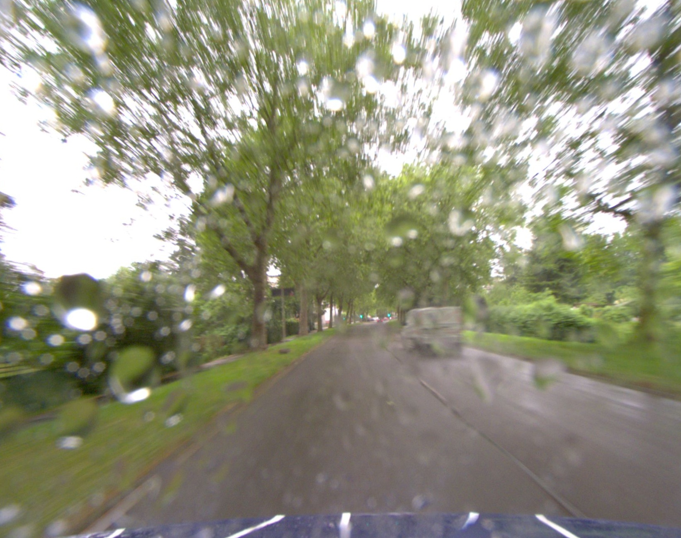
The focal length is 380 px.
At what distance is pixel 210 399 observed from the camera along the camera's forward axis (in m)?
7.20

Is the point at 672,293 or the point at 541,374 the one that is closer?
the point at 541,374

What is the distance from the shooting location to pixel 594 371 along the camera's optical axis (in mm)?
8520

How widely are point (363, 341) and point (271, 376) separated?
43.4ft

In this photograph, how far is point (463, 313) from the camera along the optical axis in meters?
12.6

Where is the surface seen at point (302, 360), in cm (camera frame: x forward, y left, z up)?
(1491, 152, -373)

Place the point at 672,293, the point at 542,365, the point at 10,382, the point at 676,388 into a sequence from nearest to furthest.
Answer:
the point at 676,388, the point at 542,365, the point at 10,382, the point at 672,293

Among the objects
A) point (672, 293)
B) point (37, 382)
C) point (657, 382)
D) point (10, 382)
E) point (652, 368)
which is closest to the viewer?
point (657, 382)

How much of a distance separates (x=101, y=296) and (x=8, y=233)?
748 cm

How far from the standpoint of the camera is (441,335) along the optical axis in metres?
12.4

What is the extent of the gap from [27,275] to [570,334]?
2964cm

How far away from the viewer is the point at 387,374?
33.1ft

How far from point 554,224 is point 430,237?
784 inches

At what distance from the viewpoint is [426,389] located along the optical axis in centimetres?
791

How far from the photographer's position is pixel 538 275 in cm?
5925

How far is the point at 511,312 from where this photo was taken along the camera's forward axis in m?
31.7

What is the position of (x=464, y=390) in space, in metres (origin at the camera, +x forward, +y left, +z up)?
(7.46, -2.57, -2.51)

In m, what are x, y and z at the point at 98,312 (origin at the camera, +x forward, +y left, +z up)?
(15.86, 10.10, -1.87)

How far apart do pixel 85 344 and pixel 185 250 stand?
5.53 meters

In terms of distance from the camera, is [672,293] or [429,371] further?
[672,293]

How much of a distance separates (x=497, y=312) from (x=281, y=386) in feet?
100

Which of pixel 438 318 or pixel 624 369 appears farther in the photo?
pixel 438 318

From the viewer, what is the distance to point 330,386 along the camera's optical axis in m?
8.99
